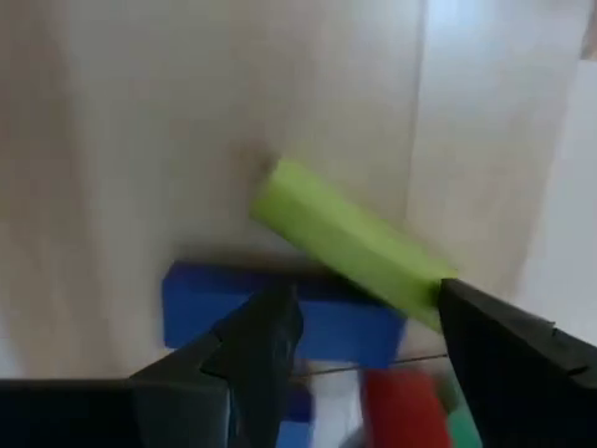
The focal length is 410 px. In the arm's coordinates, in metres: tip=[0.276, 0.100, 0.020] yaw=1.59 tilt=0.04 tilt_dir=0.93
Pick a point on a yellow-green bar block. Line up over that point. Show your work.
Yellow-green bar block: pixel (347, 249)
Where the gripper would land: (375, 293)
Error right in the picture ≈ -0.007 m
Error up in the picture ≈ 0.013 m
Picture right, in the arm's axes = (cos(yaw), sin(yaw)) = (cos(1.59), sin(1.59)) = (-0.019, 1.000)
Picture up, in the arm's axes = (-sin(yaw), cos(yaw)) = (-1.000, -0.019)
Move = error right × picture right + error up × picture up = -0.007 × (-0.019, 1.000) + 0.013 × (-1.000, -0.019) = (-0.013, -0.007) m
New position = tip + move = (0.276, 0.100) + (-0.013, -0.007) = (0.263, 0.093) m
Distance to move = √((-0.013)² + (-0.007)²) = 0.015 m
Lined up before the move (within 0.02 m)? 0.015 < 0.02, so yes
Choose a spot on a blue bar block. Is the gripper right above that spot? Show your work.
Blue bar block: pixel (348, 330)
Where the gripper would land: (375, 293)
Error right in the picture ≈ -0.005 m
Error up in the picture ≈ -0.020 m
Picture right, in the arm's axes = (cos(yaw), sin(yaw)) = (cos(1.59), sin(1.59)) = (-0.019, 1.000)
Picture up, in the arm's axes = (-sin(yaw), cos(yaw)) = (-1.000, -0.019)
Move = error right × picture right + error up × picture up = -0.005 × (-0.019, 1.000) + (-0.020) × (-1.000, -0.019) = (0.020, -0.005) m
New position = tip + move = (0.276, 0.100) + (0.020, -0.005) = (0.296, 0.095) m
Distance to move = √(0.020² + (-0.005)²) = 0.021 m
Lined up (within 0.02 m)? 0.021 ≥ 0.02, so no
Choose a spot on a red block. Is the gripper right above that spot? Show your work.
Red block: pixel (403, 405)
Where the gripper would land: (375, 293)
Error right in the picture ≈ 0.013 m
Error up in the picture ≈ -0.049 m
Picture right, in the arm's axes = (cos(yaw), sin(yaw)) = (cos(1.59), sin(1.59)) = (-0.019, 1.000)
Picture up, in the arm's axes = (-sin(yaw), cos(yaw)) = (-1.000, -0.019)
Move = error right × picture right + error up × picture up = 0.013 × (-0.019, 1.000) + (-0.049) × (-1.000, -0.019) = (0.049, 0.014) m
New position = tip + move = (0.276, 0.100) + (0.049, 0.014) = (0.325, 0.114) m
Distance to move = √(0.049² + 0.014²) = 0.051 m
Lined up (within 0.02 m)? 0.051 ≥ 0.02, so no
